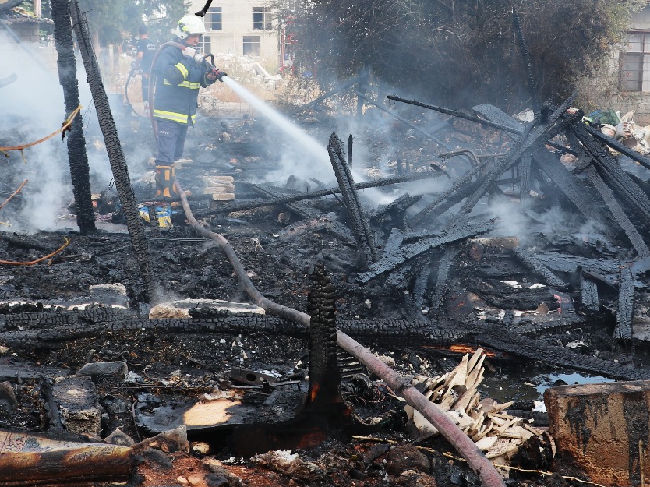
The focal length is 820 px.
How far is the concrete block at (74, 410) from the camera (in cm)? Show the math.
Opposite edges: (77, 376), (77, 433)
Physical size ≈ 29.2 cm
Size in the image = 433 - 376 = 57 px
Distance = focal length * physical size / size in the image = 820 * 29.2 / 57 = 420.1 cm
